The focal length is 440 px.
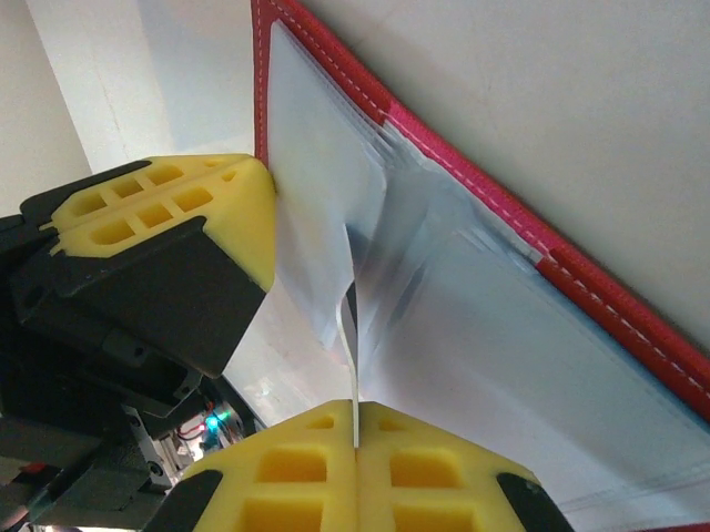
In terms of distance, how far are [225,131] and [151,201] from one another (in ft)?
0.208

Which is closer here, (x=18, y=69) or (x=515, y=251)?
(x=515, y=251)

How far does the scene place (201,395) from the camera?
408 mm

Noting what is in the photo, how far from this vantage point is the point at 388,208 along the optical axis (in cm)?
11.1

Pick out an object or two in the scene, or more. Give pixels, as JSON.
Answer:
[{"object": "credit card", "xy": [353, 334]}]

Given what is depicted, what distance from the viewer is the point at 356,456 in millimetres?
68

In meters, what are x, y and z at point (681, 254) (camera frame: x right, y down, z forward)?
(0.051, -0.002, 0.067)

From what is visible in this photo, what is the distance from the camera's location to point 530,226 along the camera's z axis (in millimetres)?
84

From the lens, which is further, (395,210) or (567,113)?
(395,210)

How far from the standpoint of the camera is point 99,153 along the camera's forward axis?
428 mm

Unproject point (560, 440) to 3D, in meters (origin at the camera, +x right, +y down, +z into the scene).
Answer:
(0.048, 0.040, 0.100)

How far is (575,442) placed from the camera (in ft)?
0.316

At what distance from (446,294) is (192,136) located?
0.521 feet

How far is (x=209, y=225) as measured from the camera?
11.7 cm

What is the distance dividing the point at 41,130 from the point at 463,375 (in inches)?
23.66

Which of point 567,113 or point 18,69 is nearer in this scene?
point 567,113

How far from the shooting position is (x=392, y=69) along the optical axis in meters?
0.098

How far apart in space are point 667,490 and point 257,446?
7.8 centimetres
